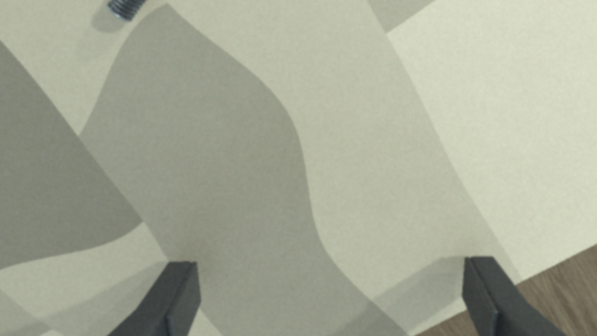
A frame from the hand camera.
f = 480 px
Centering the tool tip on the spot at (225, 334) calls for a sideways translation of 4.0 cm to the left.
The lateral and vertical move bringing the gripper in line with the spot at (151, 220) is 6.2 cm to the left and 1.9 cm up.
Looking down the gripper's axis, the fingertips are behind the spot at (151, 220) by 0.6 cm.
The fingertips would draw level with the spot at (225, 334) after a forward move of 0.7 cm.
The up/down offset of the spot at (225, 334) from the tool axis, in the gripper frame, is 2.9 cm down.
